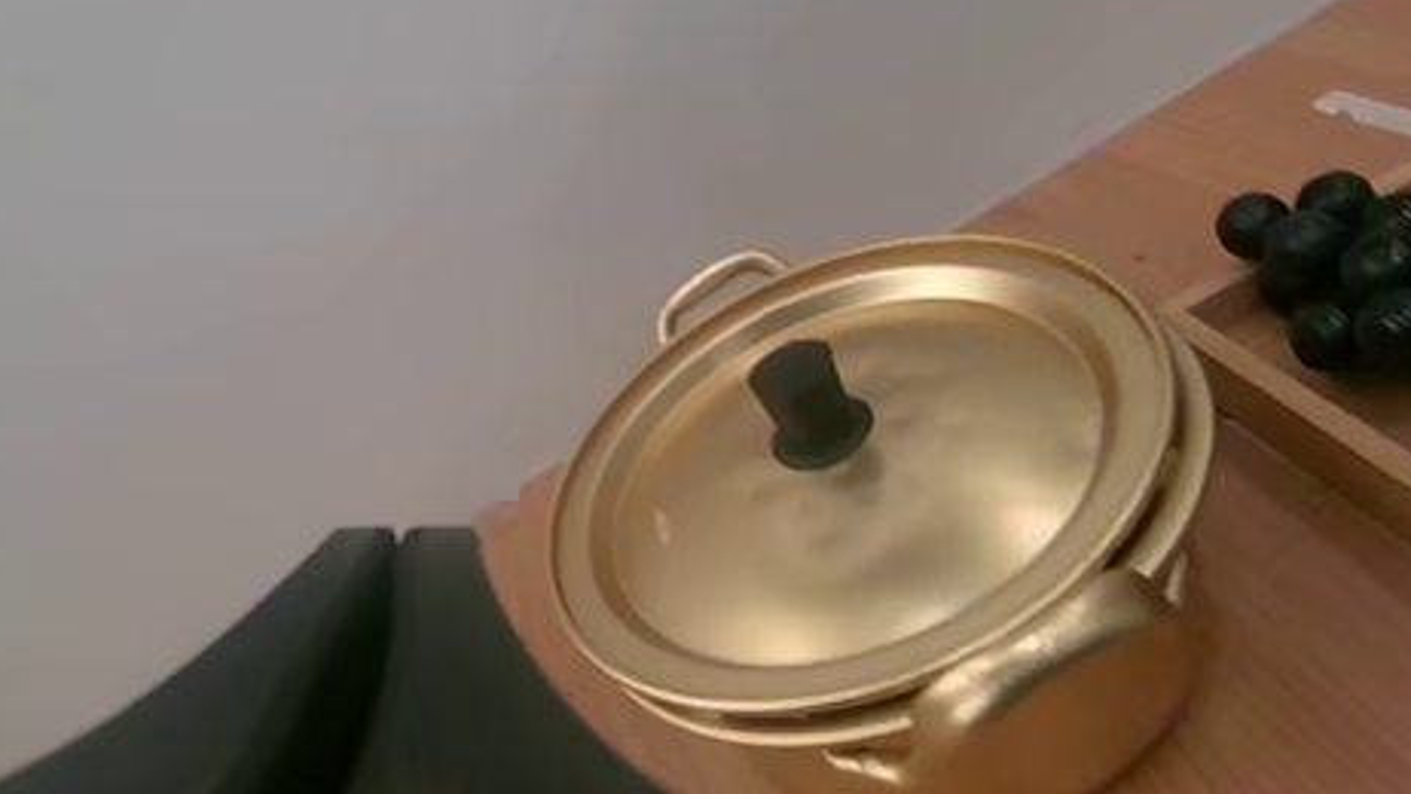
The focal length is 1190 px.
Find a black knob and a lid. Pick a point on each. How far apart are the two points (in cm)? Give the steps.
Black knob: at (820, 419), depth ≈ 30.2 cm
Lid: at (862, 471), depth ≈ 29.6 cm
Gap in the image plane ≈ 1.5 cm
Depth gap = 30.2 - 29.6 = 0.6 cm
Distance = √(gap in the image plane² + depth gap²) = √(1.5² + 0.6²) = 1.6 cm
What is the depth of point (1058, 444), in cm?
27.9
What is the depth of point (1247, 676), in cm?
28.3
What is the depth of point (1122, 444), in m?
0.265
